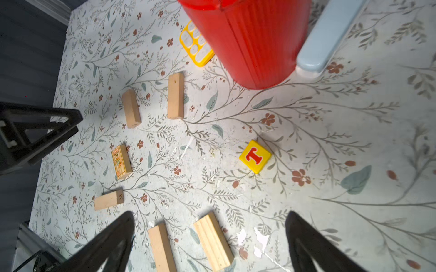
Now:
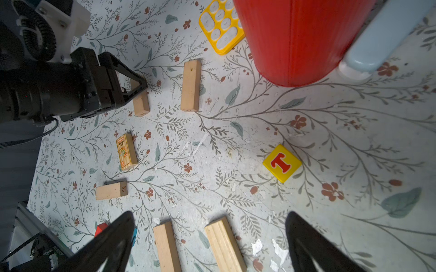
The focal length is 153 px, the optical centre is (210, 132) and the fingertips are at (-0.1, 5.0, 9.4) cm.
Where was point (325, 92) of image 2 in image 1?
[288, 91]
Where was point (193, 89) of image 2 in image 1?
[177, 98]
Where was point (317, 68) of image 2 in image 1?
[278, 72]
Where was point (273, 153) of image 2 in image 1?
[247, 148]
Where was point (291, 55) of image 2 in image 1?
[249, 63]
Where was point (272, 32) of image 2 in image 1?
[227, 47]
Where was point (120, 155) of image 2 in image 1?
[115, 165]
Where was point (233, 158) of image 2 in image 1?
[216, 157]
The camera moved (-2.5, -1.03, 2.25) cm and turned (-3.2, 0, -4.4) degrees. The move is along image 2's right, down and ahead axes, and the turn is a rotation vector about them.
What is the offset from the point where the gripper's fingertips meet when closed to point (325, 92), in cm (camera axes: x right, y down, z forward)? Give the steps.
Match in image 1: (288, 91)
Lens distortion: small
Corrected for the turn = (288, 91) rotated by (3.2, 0, 4.4) degrees = (293, 88)
Disparity in x = 293 − 325 = -32 px
Pixels from centre = 293 − 210 = 83 px
Depth = (focal length × move right − pixels from centre × move ahead) ÷ disparity = (153 × (-2.5) − 83 × 2.25) ÷ (-32) = (-382.5 − 186.75) ÷ (-32) = -569.25 ÷ (-32) = 17.8 cm
Right of the camera ≈ 13.4 cm
Down from the camera ≈ -4.5 cm
From the fingertips = (right, down, depth) − fingertips = (13.4, -4.5, 17.8) − (-0.1, 5.0, 9.4) = (13.5, -9.5, 8.4) cm
Between the fingers? no
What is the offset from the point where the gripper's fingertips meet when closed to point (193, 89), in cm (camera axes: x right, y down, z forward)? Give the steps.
Match in image 1: (177, 98)
Lens distortion: small
Corrected for the turn = (177, 98) rotated by (3.2, 0, 4.4) degrees = (180, 86)
Disparity in x = 180 − 193 = -13 px
Pixels from centre = 180 − 210 = -30 px
Depth = (focal length × move right − pixels from centre × move ahead) ÷ disparity = (153 × (-2.5) − (-30) × 2.25) ÷ (-13) = (-382.5 − (-67.5)) ÷ (-13) = -315 ÷ (-13) = 24.2 cm
Right of the camera ≈ -2.7 cm
Down from the camera ≈ -6.5 cm
From the fingertips = (right, down, depth) − fingertips = (-2.7, -6.5, 24.2) − (-0.1, 5.0, 9.4) = (-2.6, -11.5, 14.8) cm
Between the fingers? no
